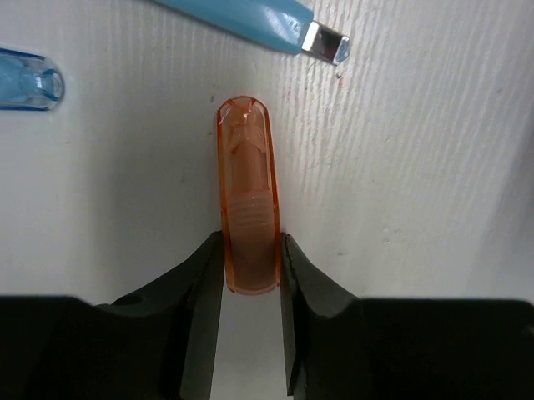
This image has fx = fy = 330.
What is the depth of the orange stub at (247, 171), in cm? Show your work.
True size ≈ 8.3 cm
Endpoints: (242, 96), (255, 293)
Size in the image = √((255 - 242)² + (293 - 96)²) = 197 px
Distance = focal length · true size / size in the image = 330 · 8.3 / 197 = 13.9 cm
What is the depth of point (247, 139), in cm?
12.9
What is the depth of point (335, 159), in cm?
14.2
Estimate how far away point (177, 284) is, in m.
0.09
